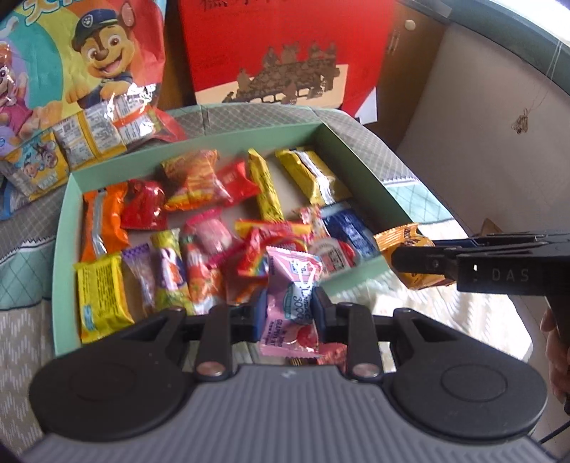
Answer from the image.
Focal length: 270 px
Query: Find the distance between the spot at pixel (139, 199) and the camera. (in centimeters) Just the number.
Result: 28.3
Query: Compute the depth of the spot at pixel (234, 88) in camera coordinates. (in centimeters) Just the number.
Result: 45.9
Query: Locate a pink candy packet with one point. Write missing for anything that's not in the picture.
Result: (290, 303)
